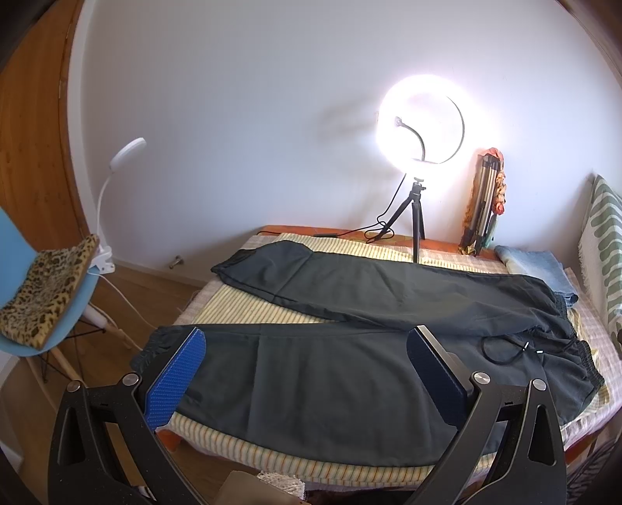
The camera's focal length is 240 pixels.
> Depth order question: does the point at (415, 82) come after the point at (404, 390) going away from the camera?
yes
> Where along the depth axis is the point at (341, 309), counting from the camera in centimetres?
It's 41.4cm away.
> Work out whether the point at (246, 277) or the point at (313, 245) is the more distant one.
The farther one is the point at (313, 245).
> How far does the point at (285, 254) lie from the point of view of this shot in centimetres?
It's about 58.1cm away.
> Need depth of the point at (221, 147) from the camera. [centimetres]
Estimated at 66.8cm.
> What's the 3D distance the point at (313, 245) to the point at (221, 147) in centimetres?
Close to 43.0cm.
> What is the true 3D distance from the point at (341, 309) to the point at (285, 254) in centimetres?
Just about 22.5cm.
